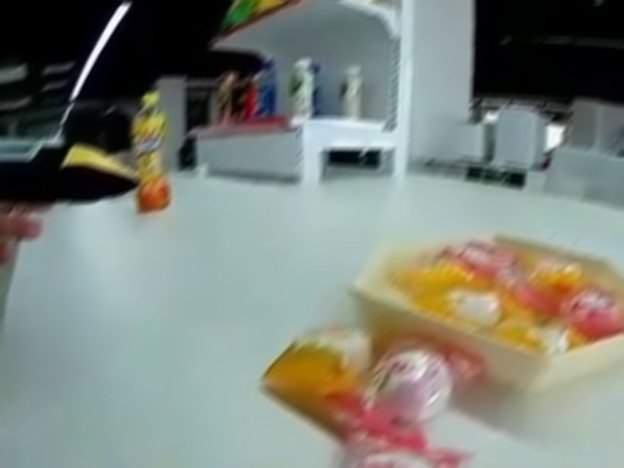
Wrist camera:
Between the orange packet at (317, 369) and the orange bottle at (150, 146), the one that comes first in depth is the orange packet.
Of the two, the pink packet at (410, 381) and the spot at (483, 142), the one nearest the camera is the pink packet at (410, 381).
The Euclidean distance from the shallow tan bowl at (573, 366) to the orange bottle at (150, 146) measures 70.1 centimeters.
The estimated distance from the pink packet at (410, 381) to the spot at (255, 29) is 129.5 centimeters.
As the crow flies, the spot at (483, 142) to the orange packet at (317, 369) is 267.8 centimeters.
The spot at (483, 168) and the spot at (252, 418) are 270.7 centimeters apart.
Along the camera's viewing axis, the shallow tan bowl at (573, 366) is 14.6 centimeters out.
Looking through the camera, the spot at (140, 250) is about 44.5 centimeters away.
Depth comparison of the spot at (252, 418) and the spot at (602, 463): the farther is the spot at (252, 418).
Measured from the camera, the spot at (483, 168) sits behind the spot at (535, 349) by 236.6 centimeters.
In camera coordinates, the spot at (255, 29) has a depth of 117.9 centimeters.
